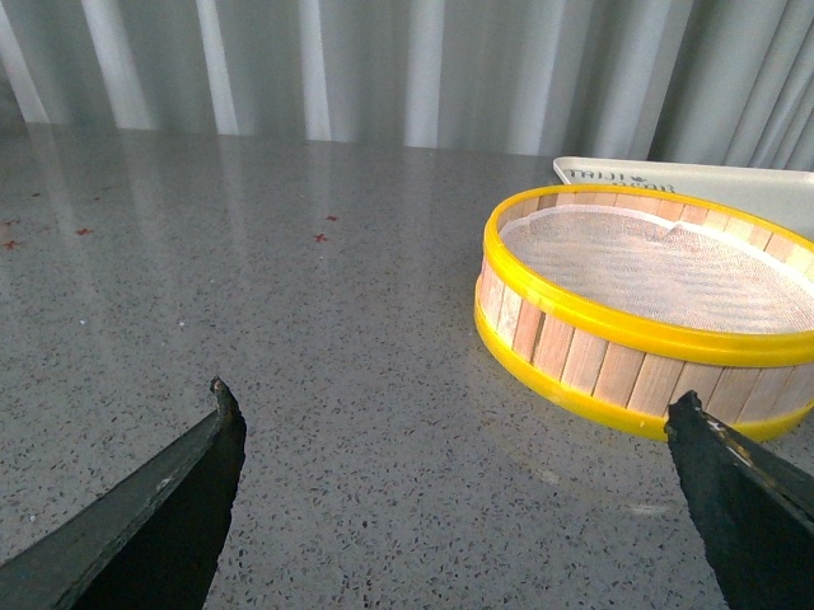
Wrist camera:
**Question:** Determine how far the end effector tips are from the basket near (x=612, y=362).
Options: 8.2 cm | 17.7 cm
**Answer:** 17.7 cm

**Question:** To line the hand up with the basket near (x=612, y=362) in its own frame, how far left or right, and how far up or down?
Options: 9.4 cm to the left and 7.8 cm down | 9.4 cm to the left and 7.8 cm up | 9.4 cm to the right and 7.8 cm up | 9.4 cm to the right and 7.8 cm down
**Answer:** 9.4 cm to the right and 7.8 cm down

